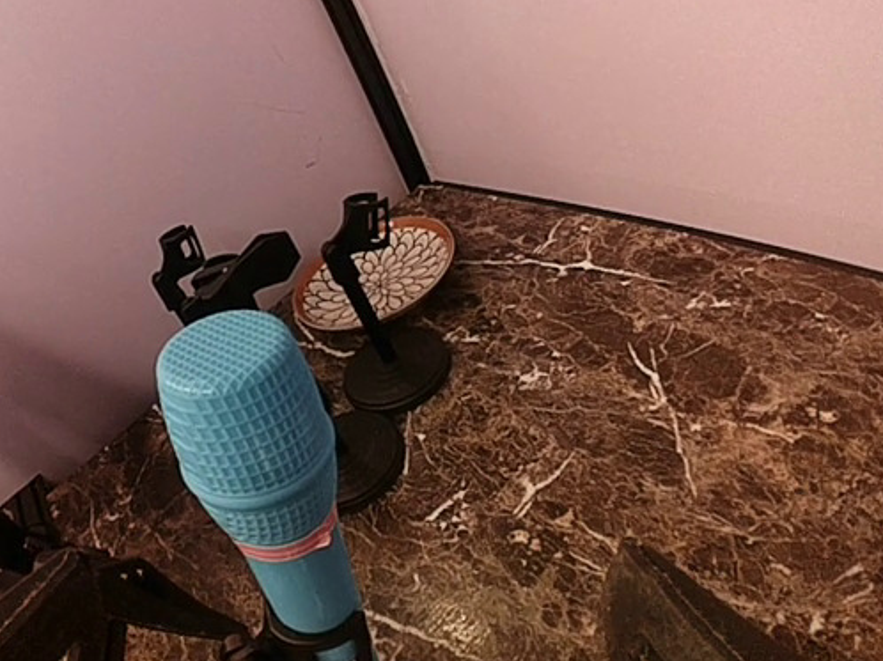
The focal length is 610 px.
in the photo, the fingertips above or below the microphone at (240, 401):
below
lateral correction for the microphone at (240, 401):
left
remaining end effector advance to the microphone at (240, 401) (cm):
5
